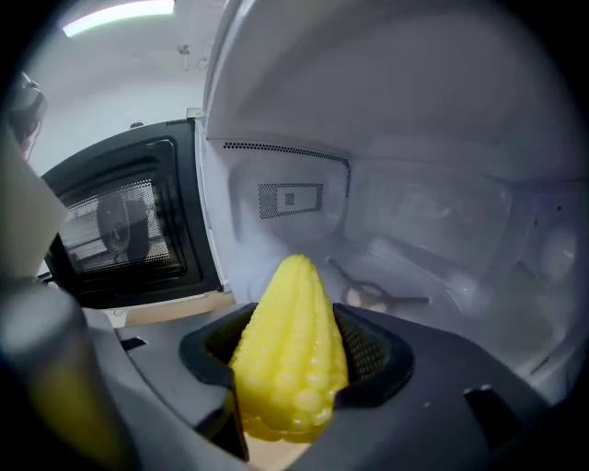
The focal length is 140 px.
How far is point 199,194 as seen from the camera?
138mm

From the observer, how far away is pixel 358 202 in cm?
26.9

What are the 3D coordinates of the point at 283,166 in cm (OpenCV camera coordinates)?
(-1.7, -10.0, 18.7)

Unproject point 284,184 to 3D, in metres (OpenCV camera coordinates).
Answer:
(-0.017, -0.081, 0.210)

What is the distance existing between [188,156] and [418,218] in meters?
0.338

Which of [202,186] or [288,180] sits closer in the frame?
[202,186]

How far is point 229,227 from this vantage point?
16.3cm

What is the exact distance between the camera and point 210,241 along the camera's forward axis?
0.533 ft

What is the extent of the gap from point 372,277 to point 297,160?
207mm

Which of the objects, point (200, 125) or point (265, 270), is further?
point (265, 270)

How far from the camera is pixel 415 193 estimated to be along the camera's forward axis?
18.5 centimetres

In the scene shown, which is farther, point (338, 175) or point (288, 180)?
point (338, 175)

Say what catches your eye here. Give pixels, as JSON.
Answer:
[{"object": "corn", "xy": [287, 345]}]

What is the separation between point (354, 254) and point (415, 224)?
122 millimetres

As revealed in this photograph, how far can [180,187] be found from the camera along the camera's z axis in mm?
127

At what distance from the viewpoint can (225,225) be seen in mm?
159

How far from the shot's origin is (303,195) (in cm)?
24.2

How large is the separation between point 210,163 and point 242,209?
0.068 meters
